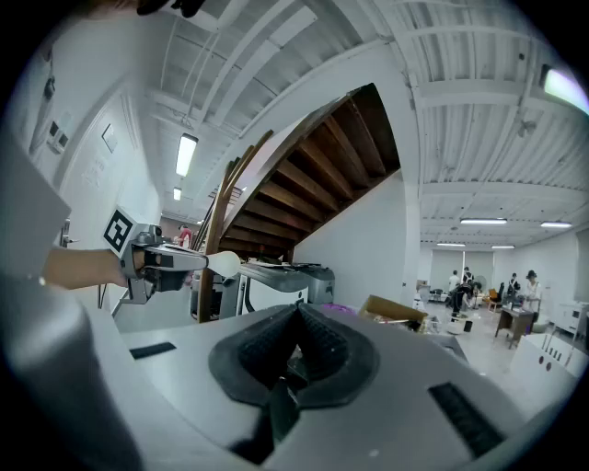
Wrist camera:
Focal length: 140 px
**Find a wooden staircase. Give the pixel, then the depth in m.**
(322,175), 1.41 m

**Where along the depth axis is the surface at (170,266), counting from the camera in m?**
Its depth is about 0.18 m.

**How far does the camera sit from the surface at (385,150) in m?**
I'd estimate 1.34 m.

